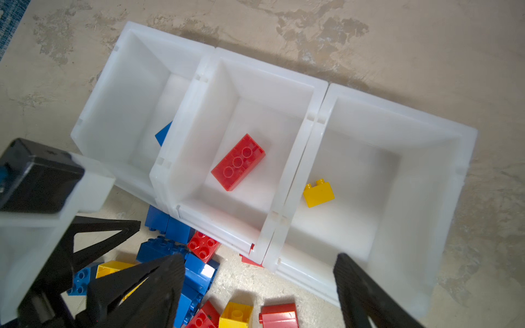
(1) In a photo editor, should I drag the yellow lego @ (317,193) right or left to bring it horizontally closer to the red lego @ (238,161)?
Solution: left
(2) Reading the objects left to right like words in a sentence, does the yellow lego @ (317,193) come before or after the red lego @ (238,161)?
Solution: after
